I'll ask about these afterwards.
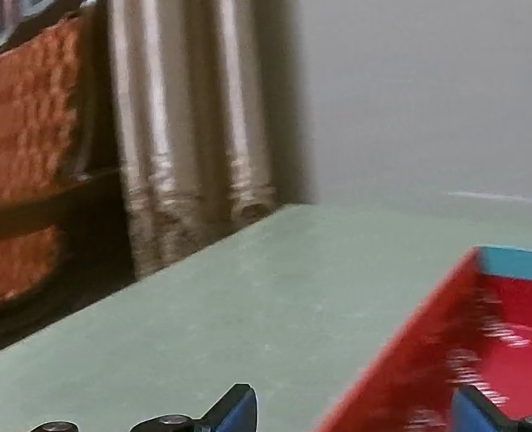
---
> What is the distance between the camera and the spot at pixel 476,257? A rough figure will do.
Around 13 inches.
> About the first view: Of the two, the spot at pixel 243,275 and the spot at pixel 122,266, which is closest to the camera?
The spot at pixel 243,275.
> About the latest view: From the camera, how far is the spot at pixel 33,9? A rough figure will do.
Around 52 inches.
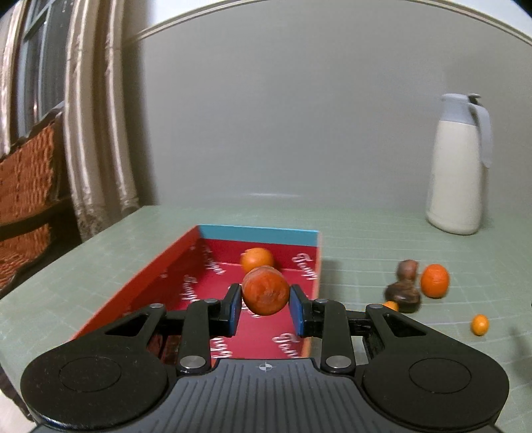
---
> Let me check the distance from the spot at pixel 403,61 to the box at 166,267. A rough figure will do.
Around 23 inches.
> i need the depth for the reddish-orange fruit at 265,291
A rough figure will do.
Around 5 inches.
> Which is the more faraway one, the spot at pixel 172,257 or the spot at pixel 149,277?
The spot at pixel 172,257.
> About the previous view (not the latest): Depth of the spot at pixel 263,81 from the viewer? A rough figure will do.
Around 30 inches.
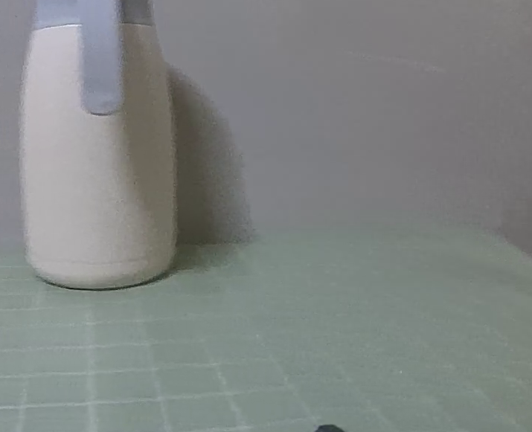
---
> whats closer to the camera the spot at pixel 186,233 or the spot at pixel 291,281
The spot at pixel 291,281.
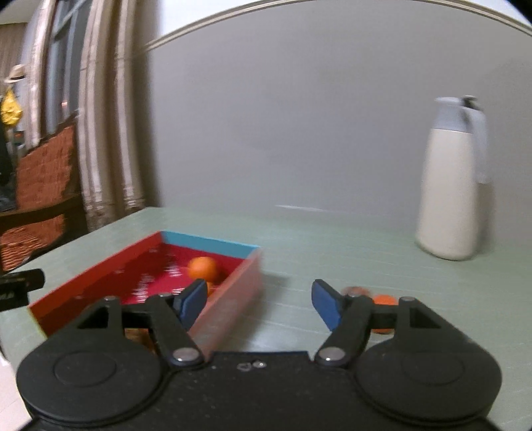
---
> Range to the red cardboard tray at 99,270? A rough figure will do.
Around 10 inches.
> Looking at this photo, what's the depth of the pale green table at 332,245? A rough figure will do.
Around 16 inches.
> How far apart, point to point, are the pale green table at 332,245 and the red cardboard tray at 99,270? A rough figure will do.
Around 14 inches.
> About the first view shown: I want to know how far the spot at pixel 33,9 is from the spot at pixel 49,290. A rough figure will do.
Around 37 inches.
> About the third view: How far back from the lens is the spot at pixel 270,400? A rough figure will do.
Around 11 inches.
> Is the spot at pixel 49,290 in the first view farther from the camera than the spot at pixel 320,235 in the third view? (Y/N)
Y.
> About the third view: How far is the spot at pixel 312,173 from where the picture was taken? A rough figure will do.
Around 23 inches.
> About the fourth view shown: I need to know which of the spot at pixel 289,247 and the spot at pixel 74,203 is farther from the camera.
The spot at pixel 74,203.
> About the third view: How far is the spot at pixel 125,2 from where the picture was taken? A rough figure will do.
Around 15 inches.
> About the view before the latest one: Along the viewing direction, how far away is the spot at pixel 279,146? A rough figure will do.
Around 23 inches.
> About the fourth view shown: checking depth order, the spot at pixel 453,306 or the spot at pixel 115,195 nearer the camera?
The spot at pixel 453,306.
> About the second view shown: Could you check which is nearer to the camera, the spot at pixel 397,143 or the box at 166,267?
The box at 166,267.
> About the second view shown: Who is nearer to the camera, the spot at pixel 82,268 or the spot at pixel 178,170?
The spot at pixel 82,268.
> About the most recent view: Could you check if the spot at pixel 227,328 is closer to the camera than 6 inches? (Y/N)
N.
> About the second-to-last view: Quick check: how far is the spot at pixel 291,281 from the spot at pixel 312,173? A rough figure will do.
Around 6 inches.
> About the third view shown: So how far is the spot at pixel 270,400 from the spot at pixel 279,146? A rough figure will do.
Around 13 inches.
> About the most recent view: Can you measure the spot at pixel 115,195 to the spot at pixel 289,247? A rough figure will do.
Around 23 inches.
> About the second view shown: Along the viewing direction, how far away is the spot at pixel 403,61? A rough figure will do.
Around 15 inches.
